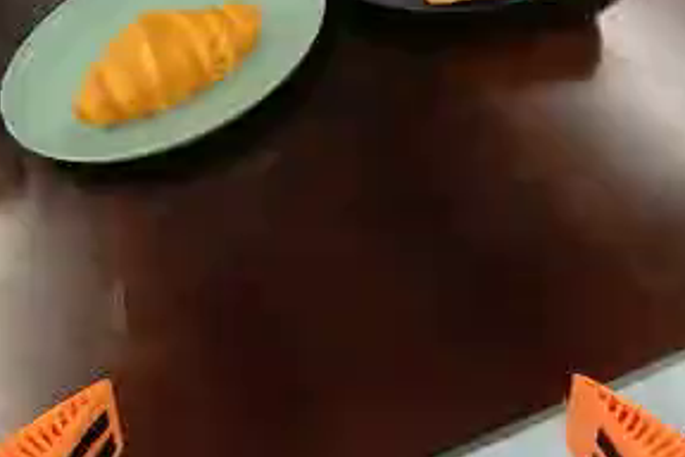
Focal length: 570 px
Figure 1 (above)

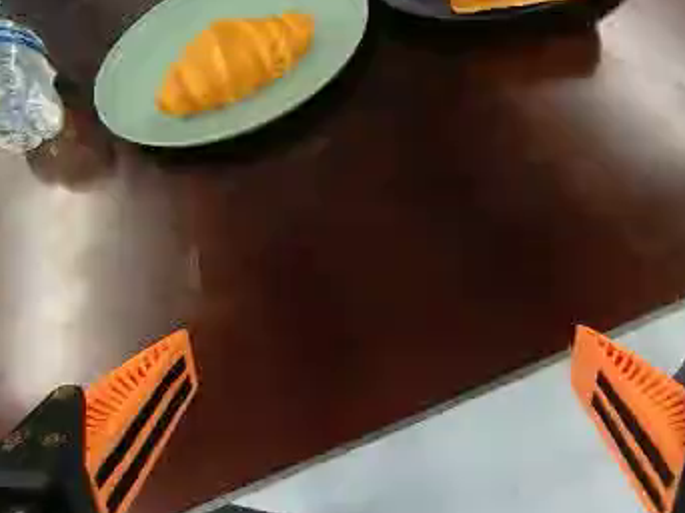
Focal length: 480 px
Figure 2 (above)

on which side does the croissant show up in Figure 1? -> left
